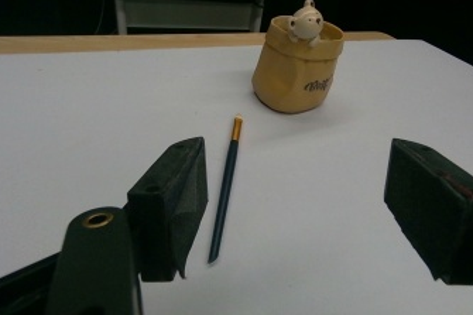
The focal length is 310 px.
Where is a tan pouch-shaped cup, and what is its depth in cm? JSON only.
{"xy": [292, 78], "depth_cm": 29.1}
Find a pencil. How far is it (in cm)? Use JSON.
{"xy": [232, 151], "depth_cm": 24.8}
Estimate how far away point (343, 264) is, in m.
0.187
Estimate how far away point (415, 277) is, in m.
0.190
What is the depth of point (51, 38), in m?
0.390
